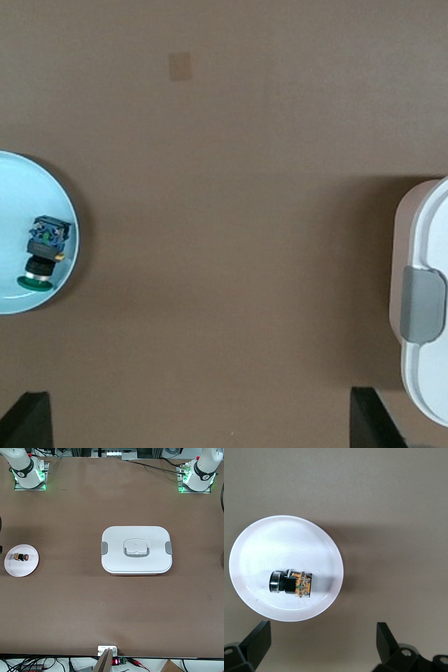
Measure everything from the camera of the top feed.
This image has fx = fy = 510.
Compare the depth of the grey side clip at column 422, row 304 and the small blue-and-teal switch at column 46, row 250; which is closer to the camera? The grey side clip.
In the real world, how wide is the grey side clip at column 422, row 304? 0.04 meters.
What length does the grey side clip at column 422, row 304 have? 0.07 meters.
